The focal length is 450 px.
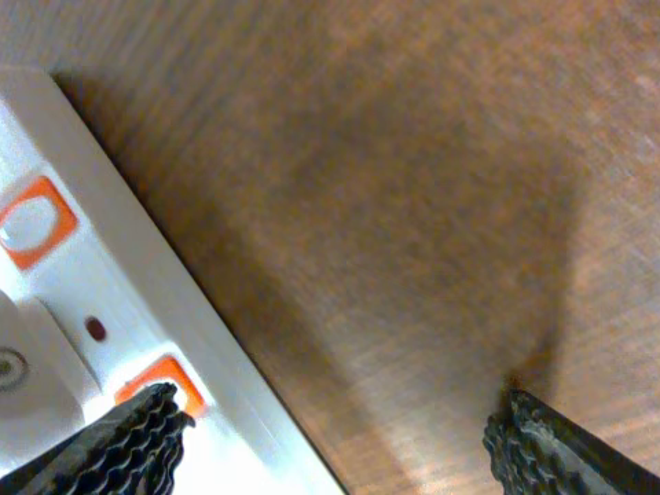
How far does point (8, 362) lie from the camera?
0.311 feet

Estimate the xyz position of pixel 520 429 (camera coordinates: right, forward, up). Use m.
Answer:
(0.037, 0.084, -0.035)

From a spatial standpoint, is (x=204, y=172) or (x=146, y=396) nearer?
(x=146, y=396)

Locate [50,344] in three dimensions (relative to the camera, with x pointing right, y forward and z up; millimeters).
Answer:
(-65, 105, -23)

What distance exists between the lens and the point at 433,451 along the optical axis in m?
0.109

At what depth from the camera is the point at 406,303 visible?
101 millimetres

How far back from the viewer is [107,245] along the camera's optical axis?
0.110 m

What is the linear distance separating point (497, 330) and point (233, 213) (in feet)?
0.227

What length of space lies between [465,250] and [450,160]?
19 mm

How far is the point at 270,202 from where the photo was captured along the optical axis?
0.359ft

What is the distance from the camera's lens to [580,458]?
6.3cm

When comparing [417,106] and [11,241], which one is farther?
[11,241]

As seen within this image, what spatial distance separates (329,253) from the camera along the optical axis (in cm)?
10.6

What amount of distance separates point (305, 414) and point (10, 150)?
101mm

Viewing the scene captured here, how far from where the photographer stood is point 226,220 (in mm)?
117

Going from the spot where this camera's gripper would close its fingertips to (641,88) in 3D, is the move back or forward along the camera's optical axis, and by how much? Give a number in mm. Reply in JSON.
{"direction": "back", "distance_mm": 24}

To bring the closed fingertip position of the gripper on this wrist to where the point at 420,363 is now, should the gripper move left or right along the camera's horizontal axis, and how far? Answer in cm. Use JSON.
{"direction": "right", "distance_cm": 1.9}

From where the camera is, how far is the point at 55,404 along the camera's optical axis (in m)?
0.097

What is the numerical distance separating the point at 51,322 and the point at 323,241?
0.230 feet

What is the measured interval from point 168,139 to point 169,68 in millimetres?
18

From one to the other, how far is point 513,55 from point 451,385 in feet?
0.230

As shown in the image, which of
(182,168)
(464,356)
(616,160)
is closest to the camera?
(616,160)

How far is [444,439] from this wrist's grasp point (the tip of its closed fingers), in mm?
30

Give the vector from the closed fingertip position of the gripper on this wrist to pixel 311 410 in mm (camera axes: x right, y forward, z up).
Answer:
(-7, 27, -10)

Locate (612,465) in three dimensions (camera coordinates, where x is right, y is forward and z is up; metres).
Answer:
(0.040, 0.061, -0.030)

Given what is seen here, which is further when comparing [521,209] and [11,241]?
[11,241]

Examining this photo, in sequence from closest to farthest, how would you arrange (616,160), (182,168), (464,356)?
1. (616,160)
2. (464,356)
3. (182,168)
